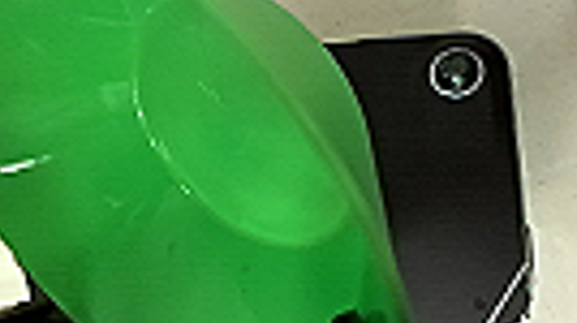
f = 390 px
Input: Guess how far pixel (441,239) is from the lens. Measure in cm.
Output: About 38.9cm.
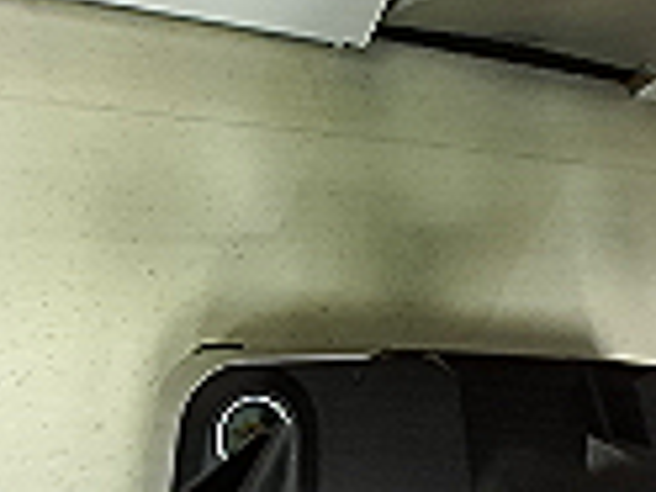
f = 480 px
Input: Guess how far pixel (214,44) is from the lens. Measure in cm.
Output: About 77.7cm.
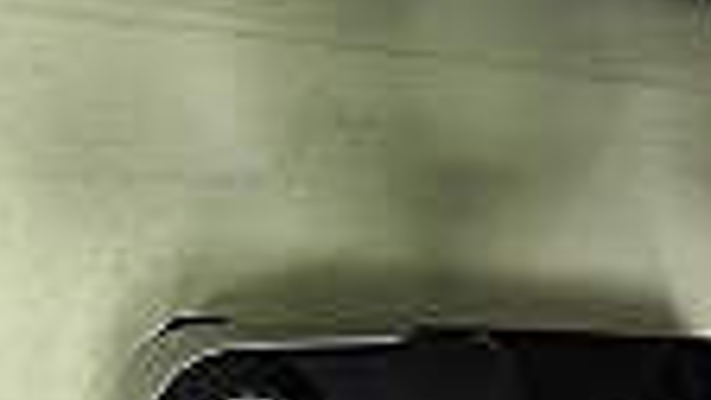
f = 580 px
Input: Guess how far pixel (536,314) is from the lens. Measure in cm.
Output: About 71.3cm.
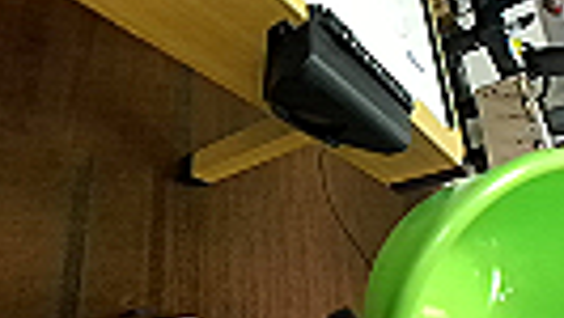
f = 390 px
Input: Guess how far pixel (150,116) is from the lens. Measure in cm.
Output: About 116.3cm.
